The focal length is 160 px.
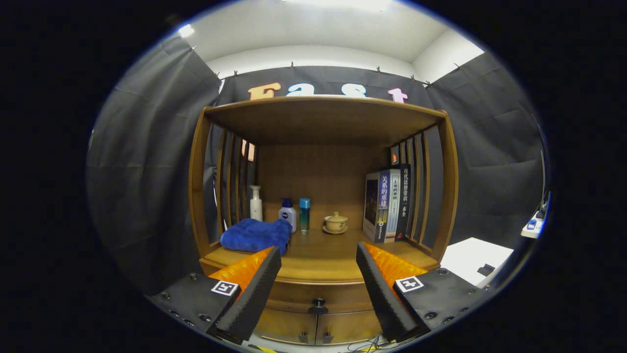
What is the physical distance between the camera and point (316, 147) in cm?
60.9

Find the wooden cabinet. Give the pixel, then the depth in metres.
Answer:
[321,147], 0.609 metres

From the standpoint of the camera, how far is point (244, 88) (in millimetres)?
958

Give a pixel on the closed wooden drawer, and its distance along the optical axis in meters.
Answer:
(318,293), 0.249 meters

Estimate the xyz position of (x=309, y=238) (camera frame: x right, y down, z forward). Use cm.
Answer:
(-2.9, 20.4, 49.5)

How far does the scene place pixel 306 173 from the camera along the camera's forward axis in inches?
23.97

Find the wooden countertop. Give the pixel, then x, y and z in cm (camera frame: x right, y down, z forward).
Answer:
[318,260], at (0.1, 21.0, 34.3)

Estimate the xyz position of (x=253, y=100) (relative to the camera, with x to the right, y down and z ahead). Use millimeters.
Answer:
(-127, -186, 258)

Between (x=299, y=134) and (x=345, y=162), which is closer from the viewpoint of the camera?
(x=299, y=134)

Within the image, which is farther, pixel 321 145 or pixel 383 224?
pixel 321 145

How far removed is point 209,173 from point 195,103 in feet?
2.084

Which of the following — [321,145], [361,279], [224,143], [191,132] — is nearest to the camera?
[361,279]

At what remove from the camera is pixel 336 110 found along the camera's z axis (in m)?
0.297

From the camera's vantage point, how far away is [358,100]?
0.828 ft

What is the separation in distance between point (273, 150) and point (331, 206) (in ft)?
1.116

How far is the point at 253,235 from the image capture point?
353mm

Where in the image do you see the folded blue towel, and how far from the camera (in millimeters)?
[255, 235], 353 millimeters

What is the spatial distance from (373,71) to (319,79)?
508mm

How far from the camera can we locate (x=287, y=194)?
1.998 feet

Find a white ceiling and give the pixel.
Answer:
(313, 29)

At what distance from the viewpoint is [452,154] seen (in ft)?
0.793

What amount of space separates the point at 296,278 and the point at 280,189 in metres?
0.409
